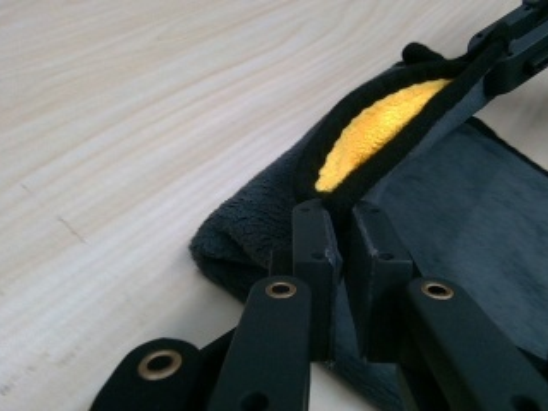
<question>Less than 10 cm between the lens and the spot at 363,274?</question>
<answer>yes</answer>
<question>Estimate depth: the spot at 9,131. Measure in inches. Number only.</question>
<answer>7.9</answer>
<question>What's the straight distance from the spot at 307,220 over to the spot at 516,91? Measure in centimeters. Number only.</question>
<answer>29.1</answer>
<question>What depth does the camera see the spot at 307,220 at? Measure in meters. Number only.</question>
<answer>0.091</answer>
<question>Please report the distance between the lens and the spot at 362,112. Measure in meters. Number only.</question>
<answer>0.161</answer>
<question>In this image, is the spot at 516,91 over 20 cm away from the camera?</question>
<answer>yes</answer>
